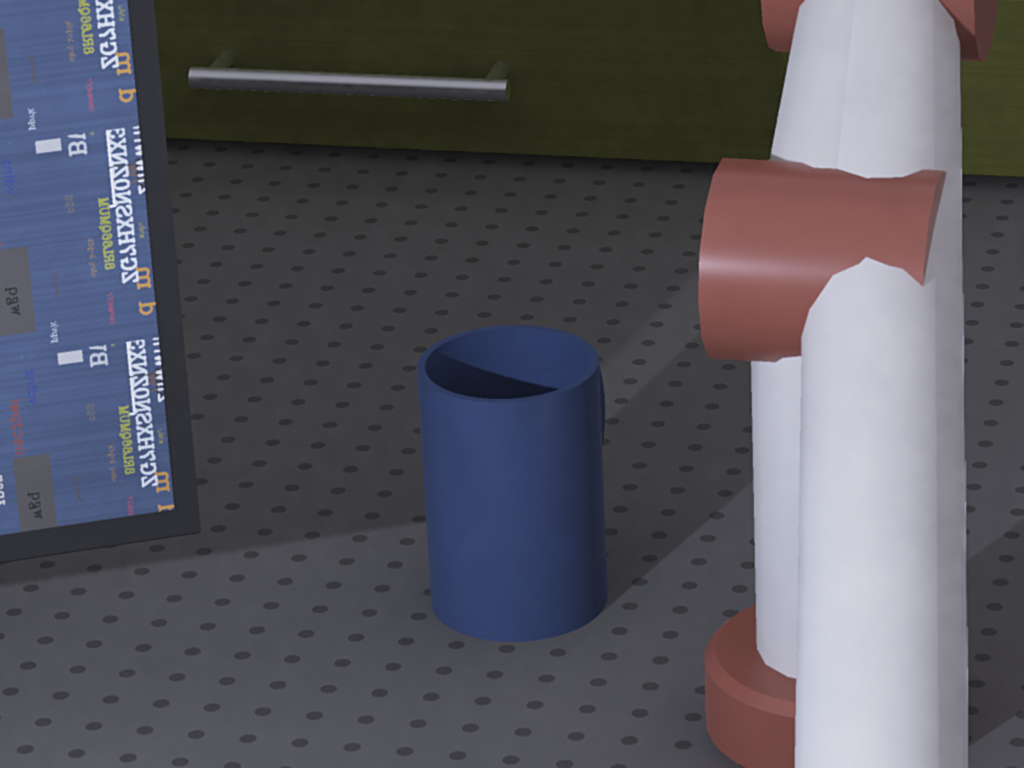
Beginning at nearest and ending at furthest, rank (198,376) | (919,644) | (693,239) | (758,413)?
(919,644), (758,413), (198,376), (693,239)

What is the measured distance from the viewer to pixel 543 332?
1.521 meters

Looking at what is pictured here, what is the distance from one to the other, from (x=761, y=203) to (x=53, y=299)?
24.9cm

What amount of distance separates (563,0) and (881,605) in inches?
28.13

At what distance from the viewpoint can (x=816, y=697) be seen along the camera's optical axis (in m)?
1.237

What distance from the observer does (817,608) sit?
4.119ft

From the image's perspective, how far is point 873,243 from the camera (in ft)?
4.328

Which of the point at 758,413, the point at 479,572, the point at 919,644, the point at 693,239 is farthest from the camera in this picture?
the point at 693,239

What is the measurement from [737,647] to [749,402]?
281mm

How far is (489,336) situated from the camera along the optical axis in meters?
1.525

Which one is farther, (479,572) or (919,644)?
(479,572)

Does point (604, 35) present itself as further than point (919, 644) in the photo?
Yes

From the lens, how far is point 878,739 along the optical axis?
1216mm

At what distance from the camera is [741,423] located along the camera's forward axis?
1673 mm

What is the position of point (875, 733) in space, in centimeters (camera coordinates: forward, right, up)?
(121.7, 11.4, -11.0)

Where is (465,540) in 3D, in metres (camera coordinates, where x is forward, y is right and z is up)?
(1.495, -0.018, -0.060)

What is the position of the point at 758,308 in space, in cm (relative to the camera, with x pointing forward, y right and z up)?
(133.2, 8.5, 2.6)

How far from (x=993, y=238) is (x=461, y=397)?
0.453 meters

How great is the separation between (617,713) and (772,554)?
10.5 cm

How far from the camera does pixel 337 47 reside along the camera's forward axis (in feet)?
6.366

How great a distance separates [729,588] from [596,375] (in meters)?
0.113

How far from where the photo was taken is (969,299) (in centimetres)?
177.9

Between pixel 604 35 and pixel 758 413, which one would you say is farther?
pixel 604 35
